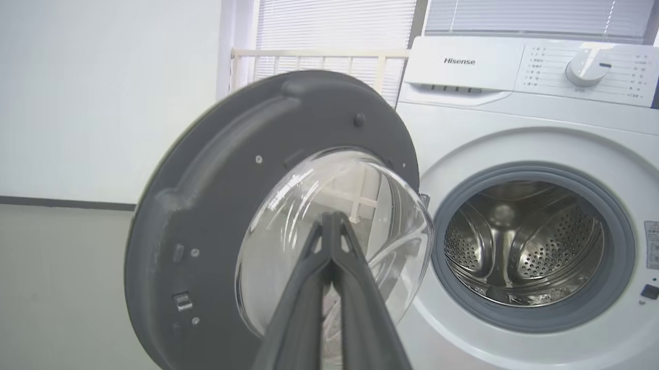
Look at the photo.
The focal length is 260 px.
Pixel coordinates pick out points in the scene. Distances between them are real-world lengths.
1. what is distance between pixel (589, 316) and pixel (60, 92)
184.5 centimeters
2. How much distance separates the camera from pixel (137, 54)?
105.2 centimeters
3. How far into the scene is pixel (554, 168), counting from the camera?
41.5 centimeters
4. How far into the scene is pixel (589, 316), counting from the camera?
42.8 centimeters
